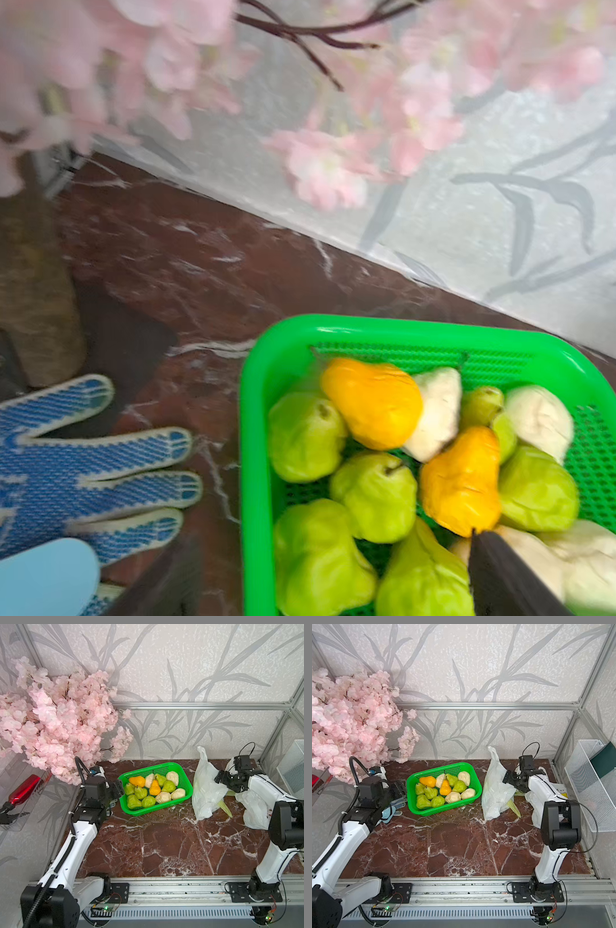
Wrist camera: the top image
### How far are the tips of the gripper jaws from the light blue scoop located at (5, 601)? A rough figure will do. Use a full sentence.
Distance from the claw tips to the light blue scoop located at (5, 601) is estimated at 26 cm.

